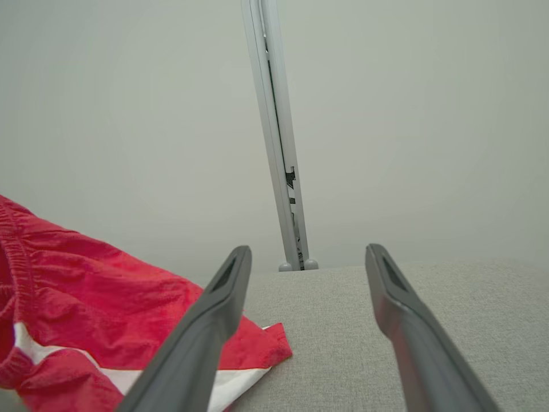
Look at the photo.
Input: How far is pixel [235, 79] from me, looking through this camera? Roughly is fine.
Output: About 67 cm.
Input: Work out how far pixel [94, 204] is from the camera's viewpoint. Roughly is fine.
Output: About 81 cm.
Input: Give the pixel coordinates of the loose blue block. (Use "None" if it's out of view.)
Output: None
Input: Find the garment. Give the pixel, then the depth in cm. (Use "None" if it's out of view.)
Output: [70, 298], 25 cm
